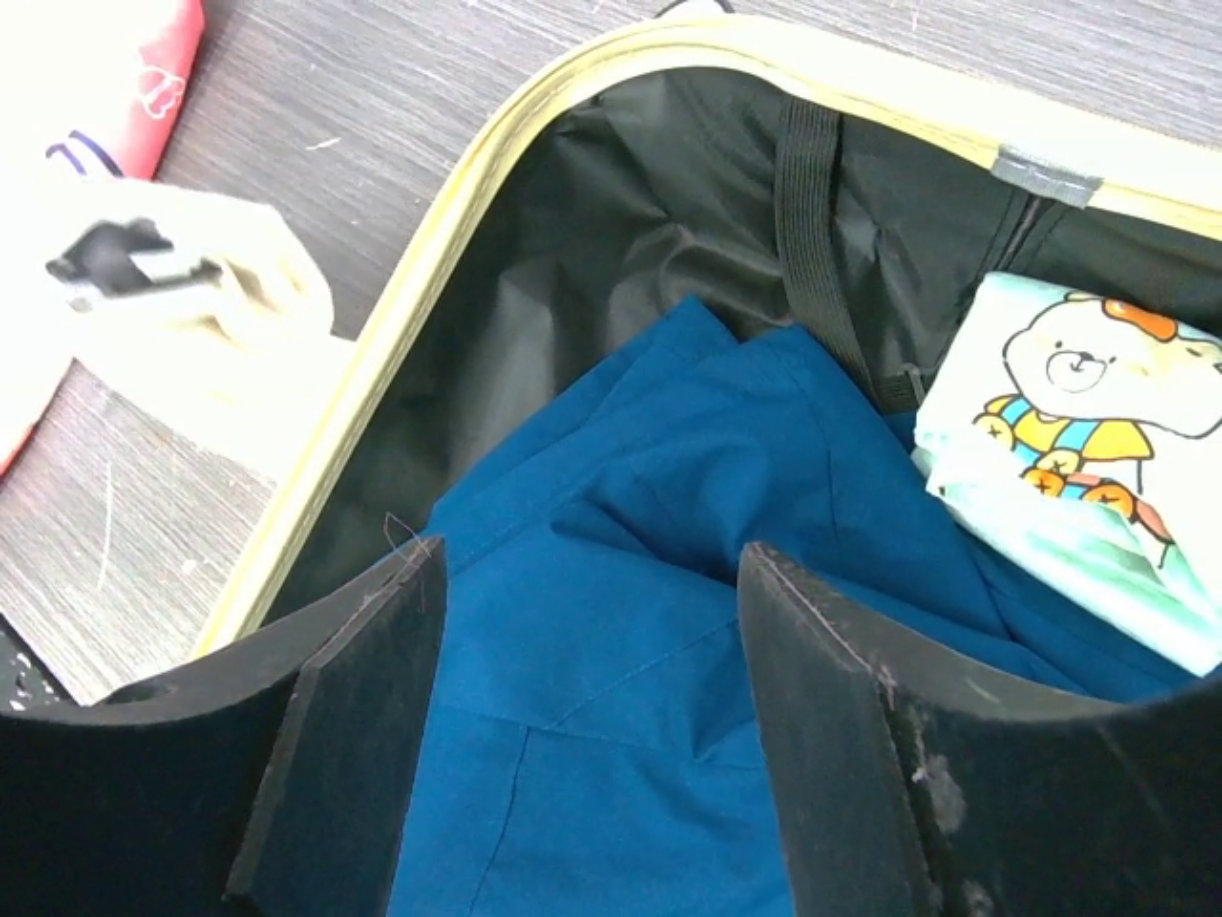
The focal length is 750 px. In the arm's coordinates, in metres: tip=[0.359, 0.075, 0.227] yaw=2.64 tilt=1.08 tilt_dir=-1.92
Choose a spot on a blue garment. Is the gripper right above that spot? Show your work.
Blue garment: at (669, 633)
Spot straight below the gripper: (689, 578)
Gap right in the image: about -0.008 m
Gap up in the image: about -0.019 m
Image right, in the arm's axes = (cos(yaw), sin(yaw)) = (cos(2.64), sin(2.64)) = (-0.877, 0.481)
Image up, in the arm's axes = (-sin(yaw), cos(yaw)) = (-0.481, -0.877)
Move = gap right * image right + gap up * image up = -0.008 * (-0.877, 0.481) + (-0.019) * (-0.481, -0.877) = (0.016, 0.013) m
Target = tip + move = (0.359, 0.075) + (0.016, 0.013) = (0.375, 0.088) m
Length of the move = sqrt(0.016^2 + 0.013^2) = 0.021 m
Lined up (within 0.02 m)? 0.021 >= 0.02, so no
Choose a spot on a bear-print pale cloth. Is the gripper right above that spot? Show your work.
Bear-print pale cloth: at (1070, 449)
Spot straight below the gripper: (689, 578)
Gap right in the image: about 0.125 m
Gap up in the image: about 0.040 m
Image right, in the arm's axes = (cos(yaw), sin(yaw)) = (cos(2.64), sin(2.64)) = (-0.877, 0.481)
Image up, in the arm's axes = (-sin(yaw), cos(yaw)) = (-0.481, -0.877)
Move = gap right * image right + gap up * image up = 0.125 * (-0.877, 0.481) + 0.040 * (-0.481, -0.877) = (-0.129, 0.025) m
Target = tip + move = (0.359, 0.075) + (-0.129, 0.025) = (0.230, 0.100) m
Length of the move = sqrt((-0.129)^2 + 0.025^2) = 0.131 m
Lined up (within 0.02 m)? 0.131 >= 0.02, so no
